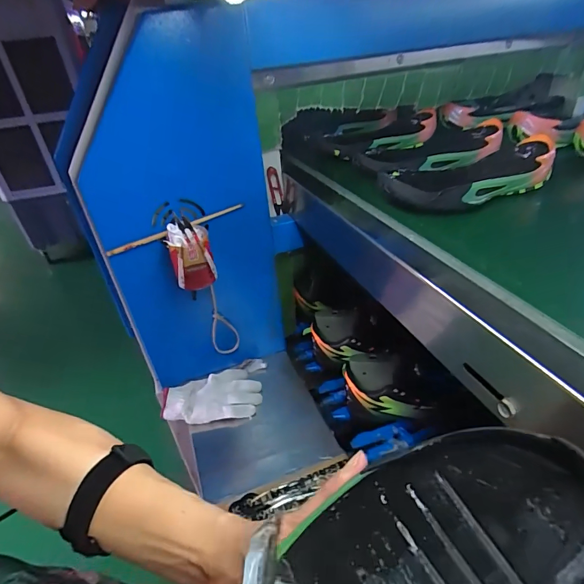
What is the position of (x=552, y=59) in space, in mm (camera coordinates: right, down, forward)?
(523, -467, 779)

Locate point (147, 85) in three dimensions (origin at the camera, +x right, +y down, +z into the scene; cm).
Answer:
(-23.7, -34.1, 64.0)

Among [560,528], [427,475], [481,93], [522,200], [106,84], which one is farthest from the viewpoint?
[481,93]

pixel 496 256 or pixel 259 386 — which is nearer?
pixel 496 256

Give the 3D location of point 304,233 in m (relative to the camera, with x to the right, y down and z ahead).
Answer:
(0.023, -0.111, 0.738)

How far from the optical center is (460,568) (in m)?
0.202

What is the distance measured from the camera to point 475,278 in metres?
0.385

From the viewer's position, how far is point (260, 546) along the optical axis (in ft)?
0.699

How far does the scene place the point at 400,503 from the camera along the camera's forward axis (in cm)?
23.0

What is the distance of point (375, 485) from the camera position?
0.782ft

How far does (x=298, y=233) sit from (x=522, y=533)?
595 millimetres

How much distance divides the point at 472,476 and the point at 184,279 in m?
0.513

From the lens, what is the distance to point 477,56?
0.695 meters

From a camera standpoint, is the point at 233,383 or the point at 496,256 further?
the point at 233,383

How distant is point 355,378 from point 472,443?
1.637ft

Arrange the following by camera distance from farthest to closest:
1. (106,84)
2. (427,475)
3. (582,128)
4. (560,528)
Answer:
(106,84), (582,128), (427,475), (560,528)

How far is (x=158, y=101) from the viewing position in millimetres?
661

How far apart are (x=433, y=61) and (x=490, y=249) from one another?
372 mm

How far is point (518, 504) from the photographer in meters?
0.200

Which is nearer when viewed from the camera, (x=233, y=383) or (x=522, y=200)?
(x=522, y=200)

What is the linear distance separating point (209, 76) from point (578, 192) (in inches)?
24.06

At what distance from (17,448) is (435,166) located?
24.38 inches

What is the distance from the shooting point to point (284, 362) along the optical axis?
0.871 meters
